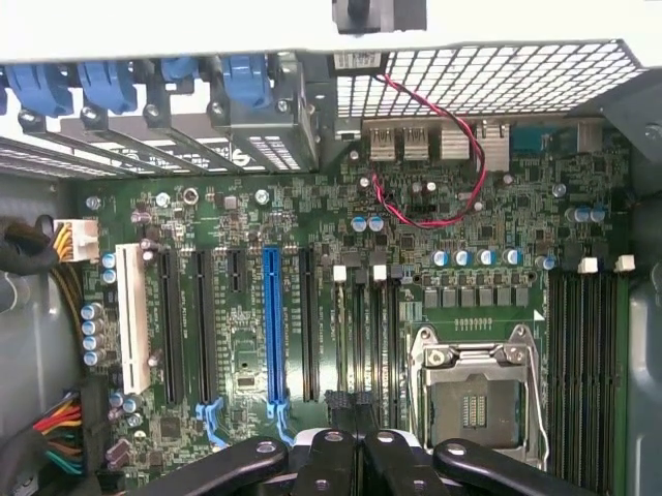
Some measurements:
The estimated depth of the surface at <484, 267> from the camera is 23.8 cm.
The depth of the CPU socket at <477, 397> is 23.9 cm.
By my estimate, the surface at <423, 335> is 24.0 cm from the camera.
The distance from the camera to the surface at <448, 184> is 23.5 cm.
Seen from the camera, the surface at <557, 463> lies at a depth of 24.1 cm.
The vector from the surface at <183, 462> to the CPU socket at <477, 397> has a length of 18.3 cm.
